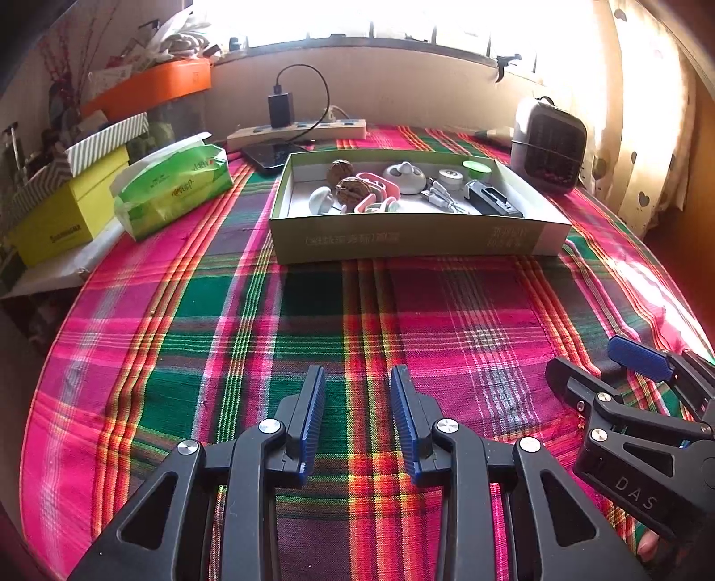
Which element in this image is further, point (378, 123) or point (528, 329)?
point (378, 123)

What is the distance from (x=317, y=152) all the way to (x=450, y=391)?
25.2cm

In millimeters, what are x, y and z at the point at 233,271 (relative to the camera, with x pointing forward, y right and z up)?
(179, -87, 23)

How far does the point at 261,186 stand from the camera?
0.901ft

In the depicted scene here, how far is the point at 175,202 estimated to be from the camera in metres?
0.222

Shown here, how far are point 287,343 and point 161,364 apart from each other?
0.257 ft

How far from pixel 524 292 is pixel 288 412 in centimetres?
17.0

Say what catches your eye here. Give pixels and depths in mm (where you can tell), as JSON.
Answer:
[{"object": "dark rectangular holder", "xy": [492, 199], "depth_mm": 219}, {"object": "tissue pack", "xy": [172, 188], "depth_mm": 218}, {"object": "green lid", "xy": [476, 168], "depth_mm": 247}, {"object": "coiled white cable", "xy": [443, 199]}, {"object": "white round gadget", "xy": [405, 177], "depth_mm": 247}]

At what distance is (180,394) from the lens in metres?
0.117

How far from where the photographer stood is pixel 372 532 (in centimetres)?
8.0

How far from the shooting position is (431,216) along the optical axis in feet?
0.533

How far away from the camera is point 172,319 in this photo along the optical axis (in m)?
0.150

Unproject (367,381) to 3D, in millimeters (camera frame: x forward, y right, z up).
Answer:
(127, 5, -37)

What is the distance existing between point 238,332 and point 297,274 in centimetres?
5.5

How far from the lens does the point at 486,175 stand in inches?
9.73

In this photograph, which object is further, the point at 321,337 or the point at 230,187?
the point at 230,187

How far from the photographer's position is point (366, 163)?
266mm

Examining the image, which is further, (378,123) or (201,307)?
(378,123)
